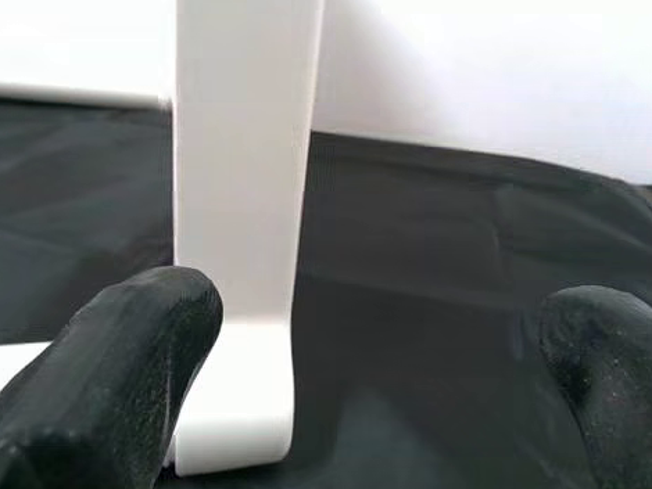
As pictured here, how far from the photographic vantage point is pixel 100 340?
0.227ft

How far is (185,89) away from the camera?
172mm

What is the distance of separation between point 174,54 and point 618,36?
0.50 metres

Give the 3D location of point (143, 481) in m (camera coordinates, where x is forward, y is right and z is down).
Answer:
(0.071, -0.023, 0.030)

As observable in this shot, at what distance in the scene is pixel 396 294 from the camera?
33.7cm

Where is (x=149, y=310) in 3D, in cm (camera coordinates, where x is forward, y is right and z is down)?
(7.8, -2.4, 0.9)

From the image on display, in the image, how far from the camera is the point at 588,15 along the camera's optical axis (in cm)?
52.3

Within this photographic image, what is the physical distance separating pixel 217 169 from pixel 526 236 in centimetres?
30.7

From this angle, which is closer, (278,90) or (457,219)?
(278,90)

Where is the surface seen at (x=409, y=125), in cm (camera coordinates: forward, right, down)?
(59.3, 8.9, -12.6)

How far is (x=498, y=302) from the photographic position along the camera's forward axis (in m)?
0.34

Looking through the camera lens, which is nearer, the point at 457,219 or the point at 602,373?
the point at 602,373

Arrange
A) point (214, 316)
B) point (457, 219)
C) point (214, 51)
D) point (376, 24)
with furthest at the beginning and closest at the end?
point (376, 24) → point (457, 219) → point (214, 51) → point (214, 316)

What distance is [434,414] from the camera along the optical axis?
24.9cm

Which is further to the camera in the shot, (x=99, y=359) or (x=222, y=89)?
(x=222, y=89)

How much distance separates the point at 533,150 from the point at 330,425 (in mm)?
438

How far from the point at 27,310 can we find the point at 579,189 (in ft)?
1.52

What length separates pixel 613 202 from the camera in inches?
19.89

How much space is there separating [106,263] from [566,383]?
275mm

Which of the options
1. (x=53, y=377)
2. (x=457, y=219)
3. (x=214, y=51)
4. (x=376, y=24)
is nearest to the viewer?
(x=53, y=377)

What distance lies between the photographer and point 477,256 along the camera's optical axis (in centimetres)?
39.0

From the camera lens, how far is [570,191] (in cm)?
51.4

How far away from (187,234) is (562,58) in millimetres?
480
